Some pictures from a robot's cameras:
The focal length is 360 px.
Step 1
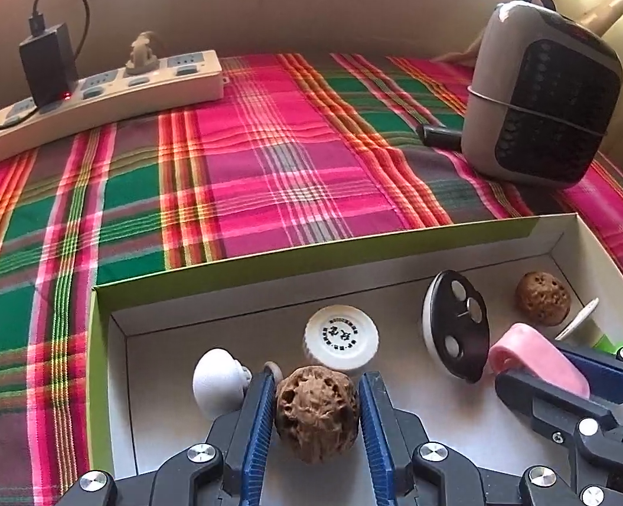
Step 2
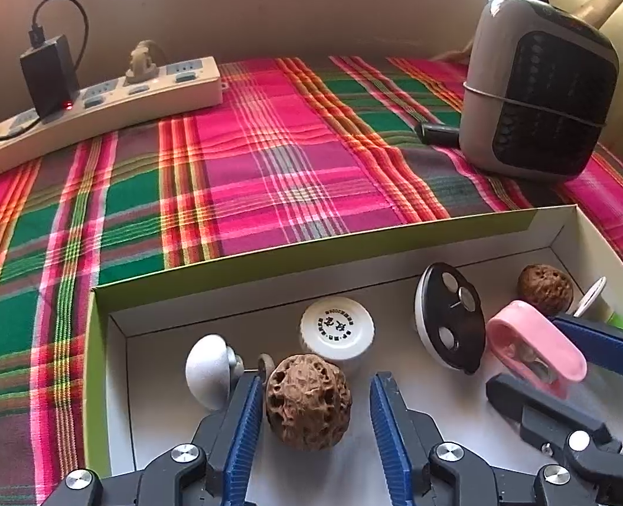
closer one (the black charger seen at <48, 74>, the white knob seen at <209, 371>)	the white knob
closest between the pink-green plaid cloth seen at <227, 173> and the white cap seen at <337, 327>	the white cap
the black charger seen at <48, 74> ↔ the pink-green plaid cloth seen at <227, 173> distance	20.0cm
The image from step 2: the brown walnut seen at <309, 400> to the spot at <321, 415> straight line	0.6cm
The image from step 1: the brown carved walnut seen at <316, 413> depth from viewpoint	9.9cm
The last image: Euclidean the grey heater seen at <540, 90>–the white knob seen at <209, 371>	23.9cm
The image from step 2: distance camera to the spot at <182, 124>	26.5cm
